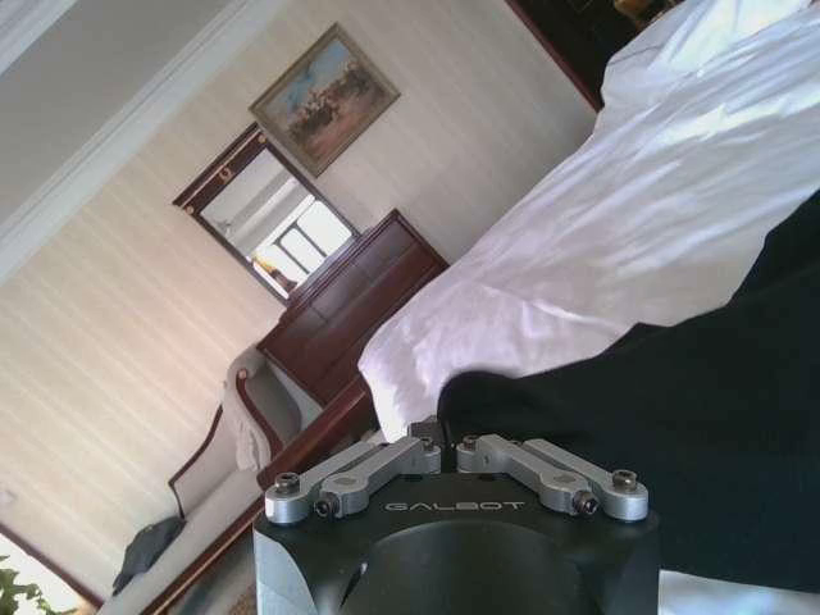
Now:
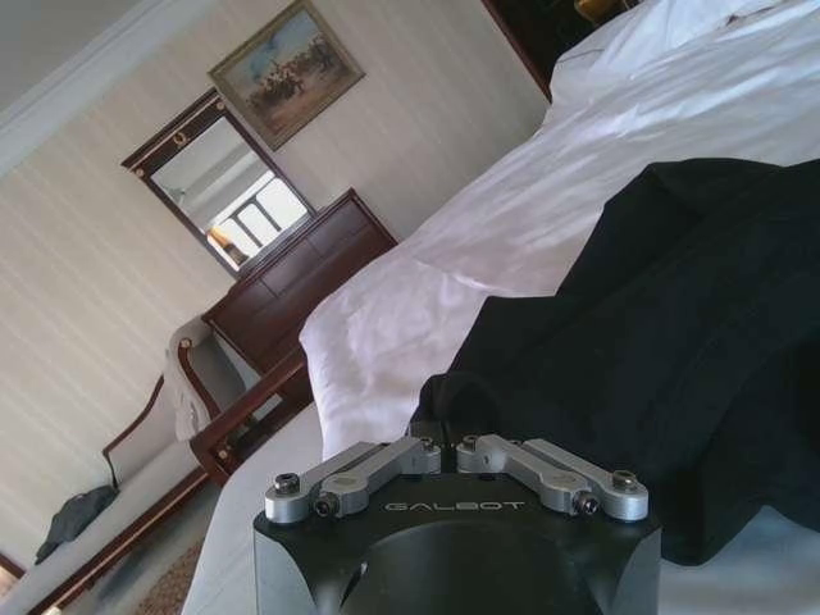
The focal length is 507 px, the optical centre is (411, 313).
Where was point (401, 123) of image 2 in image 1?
[439, 139]
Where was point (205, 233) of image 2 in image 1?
[251, 261]
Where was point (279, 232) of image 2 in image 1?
[325, 256]
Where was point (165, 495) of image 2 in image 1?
[231, 525]
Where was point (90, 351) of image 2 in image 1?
[152, 385]
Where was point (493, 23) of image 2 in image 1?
[526, 30]
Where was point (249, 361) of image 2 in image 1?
[304, 389]
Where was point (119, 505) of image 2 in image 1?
[188, 535]
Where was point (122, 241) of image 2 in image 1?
[176, 277]
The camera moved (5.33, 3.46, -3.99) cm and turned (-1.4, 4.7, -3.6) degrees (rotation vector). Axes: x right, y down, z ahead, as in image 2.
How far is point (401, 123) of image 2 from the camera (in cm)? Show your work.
In image 1: (439, 139)
Lens distortion: small
Without the rotation = (439, 139) rotated by (1.4, -4.7, 3.6) degrees = (409, 126)
Shift in x = 409 − 401 = 8 px, too small to triangulate
Estimated depth ≈ 339.4 cm
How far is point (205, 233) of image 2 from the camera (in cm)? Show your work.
In image 1: (251, 261)
Lens distortion: small
Without the rotation = (251, 261) rotated by (1.4, -4.7, 3.6) degrees = (208, 235)
Shift in x = 208 − 205 = 3 px, too small to triangulate
Estimated depth ≈ 319.5 cm
